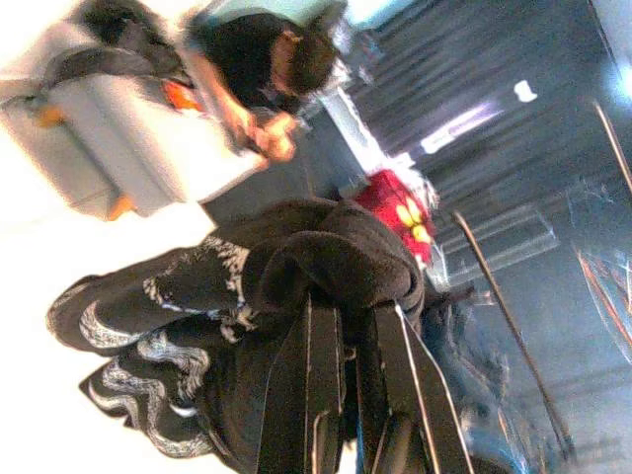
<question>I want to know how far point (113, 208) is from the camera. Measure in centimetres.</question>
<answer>113.6 cm</answer>
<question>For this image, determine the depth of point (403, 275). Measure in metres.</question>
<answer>0.093 m</answer>
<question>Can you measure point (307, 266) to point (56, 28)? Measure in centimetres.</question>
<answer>111.3 cm</answer>
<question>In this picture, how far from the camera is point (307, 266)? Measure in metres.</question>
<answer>0.093 m</answer>
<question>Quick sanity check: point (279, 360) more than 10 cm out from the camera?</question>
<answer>no</answer>
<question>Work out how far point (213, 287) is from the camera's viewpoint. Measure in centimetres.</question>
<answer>13.1 cm</answer>
